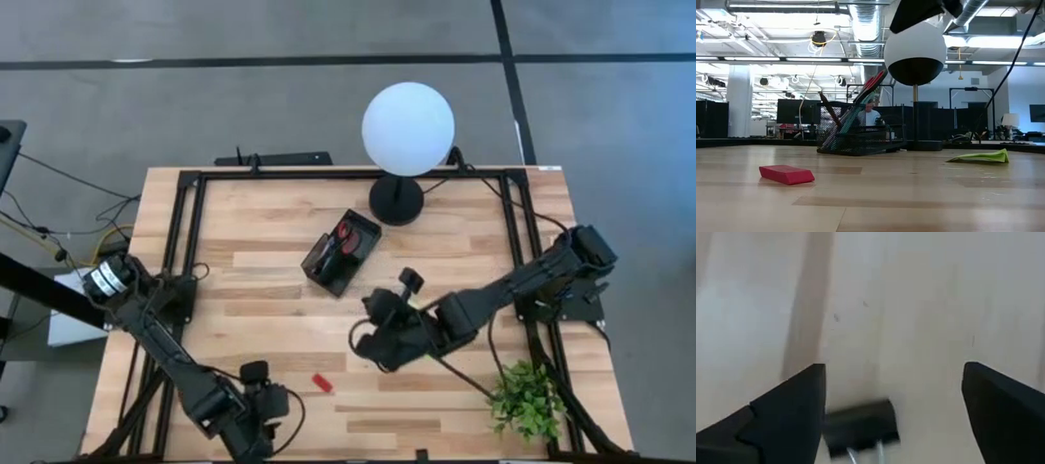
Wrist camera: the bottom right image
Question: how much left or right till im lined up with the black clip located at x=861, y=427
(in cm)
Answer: Maybe 1.2 cm left.

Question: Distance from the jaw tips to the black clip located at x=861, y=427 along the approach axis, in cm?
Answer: 3.0 cm more.

